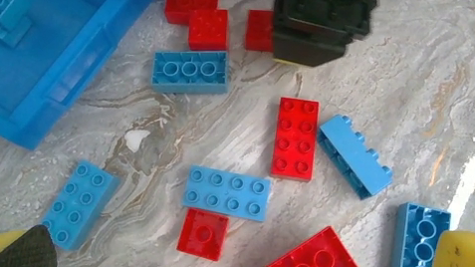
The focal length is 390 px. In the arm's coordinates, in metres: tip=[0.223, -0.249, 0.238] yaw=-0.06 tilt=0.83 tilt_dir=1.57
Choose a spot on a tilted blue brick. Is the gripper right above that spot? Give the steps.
Tilted blue brick: at (354, 155)
Going straight down, the gripper lands at: (261, 258)
Gap right in the image ~ 0.072 m
Gap up in the image ~ 0.071 m
Image right, in the arm's axes = (cos(yaw), sin(yaw)) = (cos(-0.06), sin(-0.06)) = (0.998, -0.060)
Image up, in the arm's axes = (-sin(yaw), cos(yaw)) = (0.060, 0.998)
Move = gap right * image right + gap up * image up = 0.072 * (0.998, -0.060) + 0.071 * (0.060, 0.998) = (0.076, 0.067) m
Target = tip + move = (0.223, -0.249) + (0.076, 0.067) = (0.299, -0.182) m
Distance to move = sqrt(0.076**2 + 0.067**2) = 0.101 m
Lined up (within 0.02 m)? 0.101 >= 0.02, so no
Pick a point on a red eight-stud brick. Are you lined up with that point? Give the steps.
Red eight-stud brick: at (296, 138)
Going straight down, the gripper lands at: (261, 258)
Gap right in the image ~ 0.031 m
Gap up in the image ~ 0.089 m
Image right, in the arm's axes = (cos(yaw), sin(yaw)) = (cos(-0.06), sin(-0.06)) = (0.998, -0.060)
Image up, in the arm's axes = (-sin(yaw), cos(yaw)) = (0.060, 0.998)
Move = gap right * image right + gap up * image up = 0.031 * (0.998, -0.060) + 0.089 * (0.060, 0.998) = (0.036, 0.087) m
Target = tip + move = (0.223, -0.249) + (0.036, 0.087) = (0.259, -0.162) m
Distance to move = sqrt(0.036**2 + 0.087**2) = 0.094 m
Lined up (within 0.02 m)? 0.094 >= 0.02, so no
